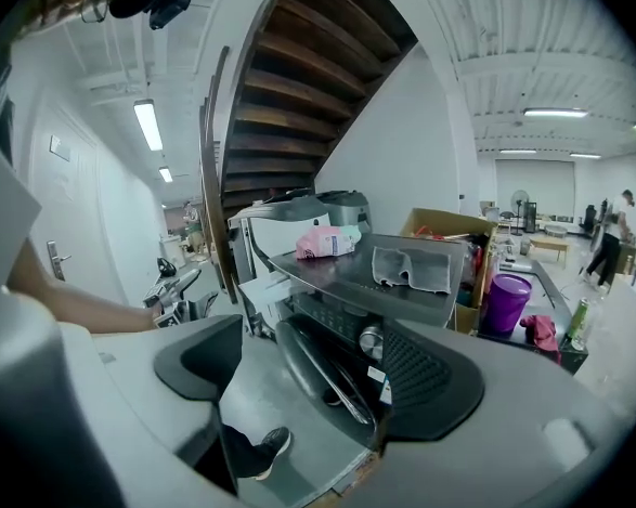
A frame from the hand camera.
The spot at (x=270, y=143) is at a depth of one thousand three hundred millimetres.
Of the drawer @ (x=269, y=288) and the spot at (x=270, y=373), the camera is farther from the spot at (x=270, y=373).
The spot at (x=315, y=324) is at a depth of four hundred sixteen millimetres.
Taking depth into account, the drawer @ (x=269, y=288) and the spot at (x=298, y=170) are one thousand seven hundred twenty-eight millimetres apart.
